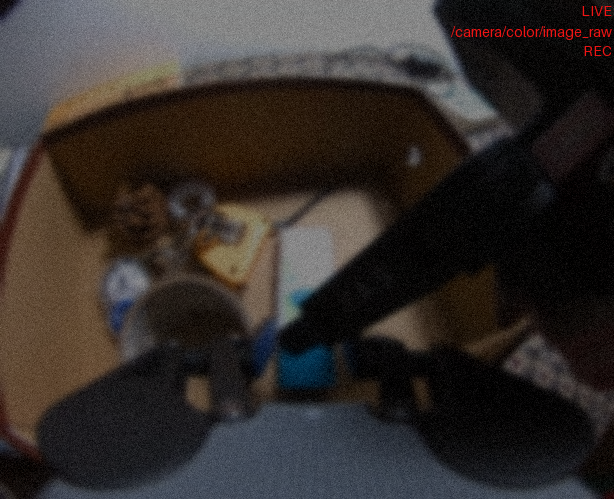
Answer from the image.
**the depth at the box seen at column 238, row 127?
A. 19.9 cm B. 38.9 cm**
A

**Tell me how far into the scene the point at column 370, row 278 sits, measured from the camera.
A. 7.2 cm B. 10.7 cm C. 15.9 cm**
A

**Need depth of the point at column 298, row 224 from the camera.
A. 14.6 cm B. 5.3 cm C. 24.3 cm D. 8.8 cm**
C

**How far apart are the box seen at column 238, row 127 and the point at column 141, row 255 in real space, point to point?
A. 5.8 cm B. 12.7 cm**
B

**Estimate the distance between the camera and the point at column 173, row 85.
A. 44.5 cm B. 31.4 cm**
B

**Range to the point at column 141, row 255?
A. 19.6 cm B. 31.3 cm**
A

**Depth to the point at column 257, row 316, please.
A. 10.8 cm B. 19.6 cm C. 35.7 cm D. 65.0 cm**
B

